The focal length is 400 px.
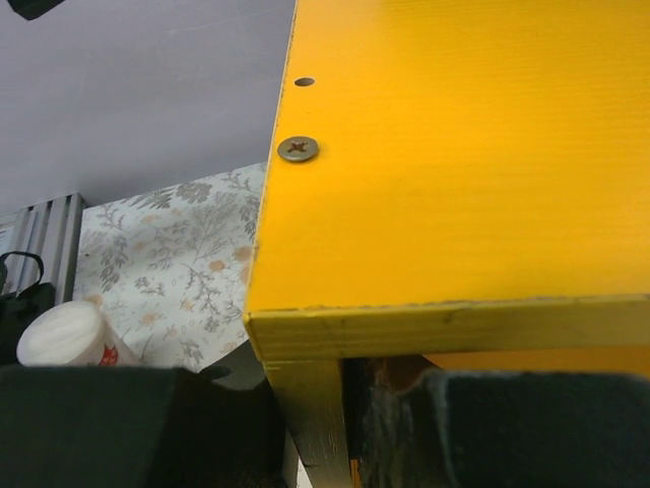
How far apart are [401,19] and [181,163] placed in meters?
0.644

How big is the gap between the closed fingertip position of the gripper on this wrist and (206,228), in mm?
474

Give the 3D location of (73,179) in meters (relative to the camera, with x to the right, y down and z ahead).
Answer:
(-0.422, -0.115, 0.651)

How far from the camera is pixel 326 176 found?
0.071 meters

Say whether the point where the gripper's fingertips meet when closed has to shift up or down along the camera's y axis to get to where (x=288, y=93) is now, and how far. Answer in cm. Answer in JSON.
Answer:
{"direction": "up", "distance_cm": 5.5}

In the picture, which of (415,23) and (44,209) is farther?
(44,209)

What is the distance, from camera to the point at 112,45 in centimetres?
54.4

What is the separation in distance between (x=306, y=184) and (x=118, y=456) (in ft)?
0.165

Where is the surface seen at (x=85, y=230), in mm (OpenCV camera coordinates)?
(-370, -28, 601)

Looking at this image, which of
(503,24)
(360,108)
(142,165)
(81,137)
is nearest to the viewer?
(360,108)

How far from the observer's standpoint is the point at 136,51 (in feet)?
1.831

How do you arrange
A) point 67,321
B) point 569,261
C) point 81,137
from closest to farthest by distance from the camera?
point 569,261 < point 67,321 < point 81,137

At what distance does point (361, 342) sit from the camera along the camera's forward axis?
0.060m

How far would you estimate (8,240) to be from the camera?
596mm

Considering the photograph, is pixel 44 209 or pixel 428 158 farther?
pixel 44 209

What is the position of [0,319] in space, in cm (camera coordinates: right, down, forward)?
(-34.3, 7.4, 41.1)

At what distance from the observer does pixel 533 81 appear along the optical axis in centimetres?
8.7

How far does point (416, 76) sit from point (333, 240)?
0.178ft

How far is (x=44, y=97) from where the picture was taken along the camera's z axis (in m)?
0.559

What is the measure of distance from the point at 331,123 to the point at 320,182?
19 millimetres

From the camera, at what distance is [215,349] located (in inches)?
17.47

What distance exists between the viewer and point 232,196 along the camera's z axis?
2.072ft

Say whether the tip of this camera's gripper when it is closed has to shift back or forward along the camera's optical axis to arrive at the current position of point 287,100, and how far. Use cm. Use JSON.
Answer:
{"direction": "back", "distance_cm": 5.8}

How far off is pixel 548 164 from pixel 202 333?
44.6 centimetres

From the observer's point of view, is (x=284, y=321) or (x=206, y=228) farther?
(x=206, y=228)

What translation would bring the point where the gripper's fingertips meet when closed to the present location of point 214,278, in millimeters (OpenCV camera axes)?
(-147, 20, 368)

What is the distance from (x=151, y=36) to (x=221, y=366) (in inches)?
24.21
